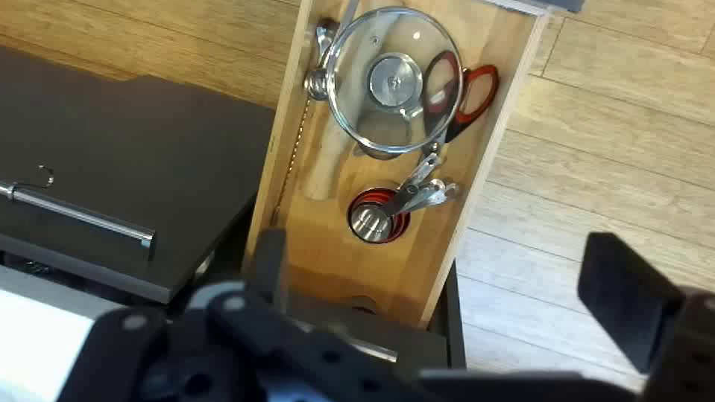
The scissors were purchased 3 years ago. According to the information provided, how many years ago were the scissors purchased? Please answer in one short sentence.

The scissors were purchased 3 years ago.

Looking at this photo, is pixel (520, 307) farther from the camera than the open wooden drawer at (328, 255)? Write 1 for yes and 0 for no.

1

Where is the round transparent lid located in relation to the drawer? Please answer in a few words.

Inside the open drawer

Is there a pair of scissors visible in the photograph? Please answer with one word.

Yes

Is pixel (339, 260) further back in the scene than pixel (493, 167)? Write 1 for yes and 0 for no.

0

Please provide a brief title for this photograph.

Kitchen Utensils in an Open Drawer

